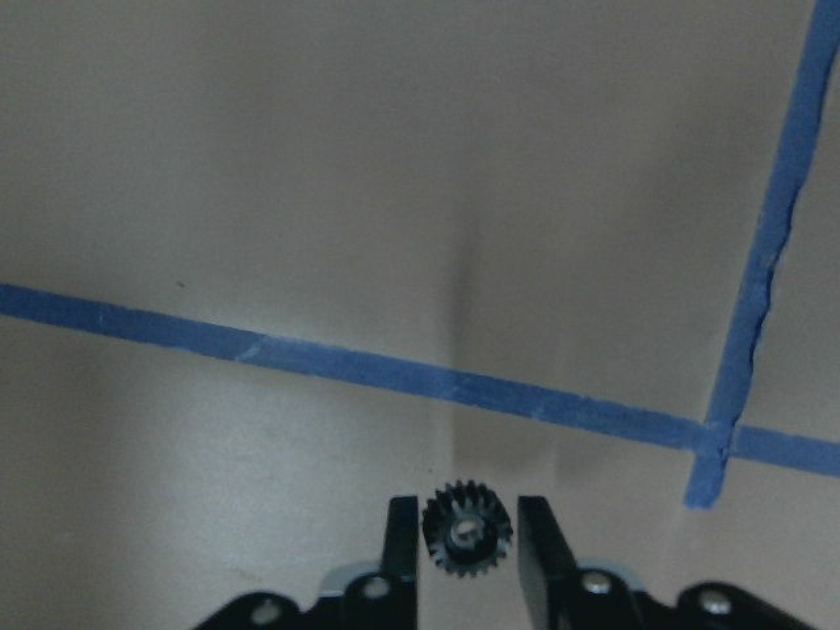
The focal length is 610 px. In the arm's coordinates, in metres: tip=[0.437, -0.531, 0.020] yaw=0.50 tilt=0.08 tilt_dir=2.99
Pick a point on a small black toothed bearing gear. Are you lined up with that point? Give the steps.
Small black toothed bearing gear: pixel (467, 530)
Where the gripper would land: (467, 534)
Offset right in the image ≈ 0.000 m
Offset up in the image ≈ 0.004 m
Image right, in the arm's axes = (cos(yaw), sin(yaw)) = (cos(0.50), sin(0.50)) = (0.878, 0.479)
Image up, in the arm's axes = (-sin(yaw), cos(yaw)) = (-0.479, 0.878)
Move = offset right × image right + offset up × image up = 0.000 × (0.878, 0.479) + 0.004 × (-0.479, 0.878) = (-0.002, 0.004) m
Goal = tip + move = (0.437, -0.531) + (-0.002, 0.004) = (0.435, -0.527) m
Length of the move = √((-0.002)² + 0.004²) = 0.004 m
Lined up (within 0.02 m)? 0.004 < 0.02, so yes
